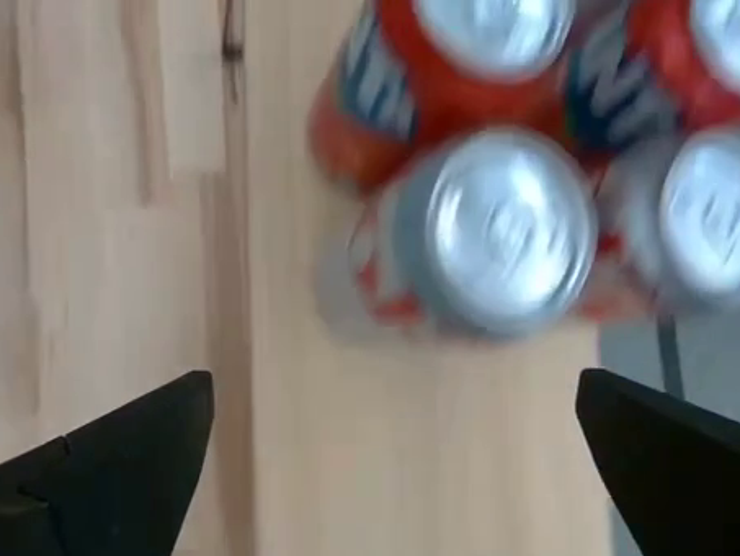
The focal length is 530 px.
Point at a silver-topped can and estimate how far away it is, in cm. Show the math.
Pixel: (691, 203)
Edge pixels: (673, 137), (688, 313)
Span in pixels = √((688 − 673)² + (313 − 137)²) = 177 px
True span ≈ 6.4 cm
Depth = focal length × true span / span in pixels = 530 × 6.4 / 177 = 19.2 cm
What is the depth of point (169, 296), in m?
0.376
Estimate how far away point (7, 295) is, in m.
0.347
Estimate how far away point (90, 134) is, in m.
0.370
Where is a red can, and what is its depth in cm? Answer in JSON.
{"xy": [677, 67], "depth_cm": 18.6}
